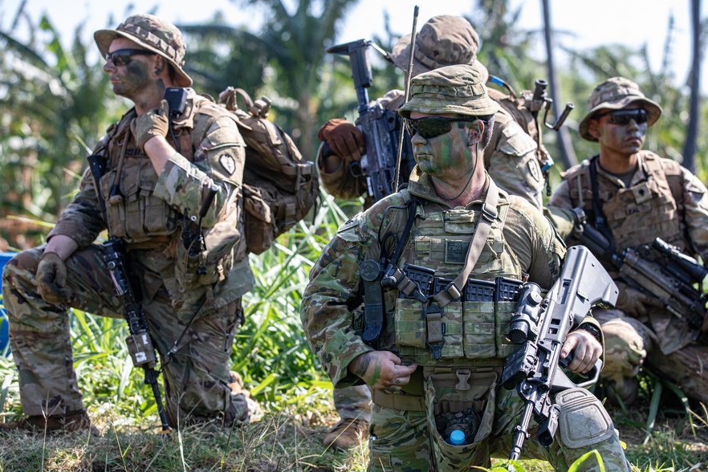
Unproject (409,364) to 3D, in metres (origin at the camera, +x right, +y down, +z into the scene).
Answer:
(0.23, 0.52, 3.11)

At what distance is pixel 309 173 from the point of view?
499 centimetres

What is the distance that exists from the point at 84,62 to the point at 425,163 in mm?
19847

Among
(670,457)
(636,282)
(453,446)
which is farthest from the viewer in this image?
(636,282)

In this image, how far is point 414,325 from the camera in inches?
121

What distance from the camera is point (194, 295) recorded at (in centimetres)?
459

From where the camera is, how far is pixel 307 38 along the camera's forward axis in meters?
22.0

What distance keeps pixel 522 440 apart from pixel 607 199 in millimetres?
3284

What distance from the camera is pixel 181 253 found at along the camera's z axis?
437 cm

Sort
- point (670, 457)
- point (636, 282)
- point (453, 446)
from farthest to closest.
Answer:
point (636, 282), point (670, 457), point (453, 446)

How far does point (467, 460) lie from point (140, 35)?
10.3ft

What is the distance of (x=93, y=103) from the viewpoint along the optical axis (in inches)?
830

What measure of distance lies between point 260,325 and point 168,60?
2.05 m

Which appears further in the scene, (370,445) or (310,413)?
(310,413)

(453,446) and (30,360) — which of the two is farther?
(30,360)

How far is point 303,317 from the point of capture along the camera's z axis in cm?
325

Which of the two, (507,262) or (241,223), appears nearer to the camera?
(507,262)

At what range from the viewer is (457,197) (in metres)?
3.25

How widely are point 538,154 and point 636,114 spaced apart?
98 cm

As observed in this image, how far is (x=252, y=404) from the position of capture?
4.96 meters

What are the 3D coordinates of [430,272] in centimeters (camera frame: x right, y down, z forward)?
(31, 15, 311)

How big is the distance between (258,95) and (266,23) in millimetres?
2429

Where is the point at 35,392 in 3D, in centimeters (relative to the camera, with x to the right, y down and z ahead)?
(-185, 91, 447)
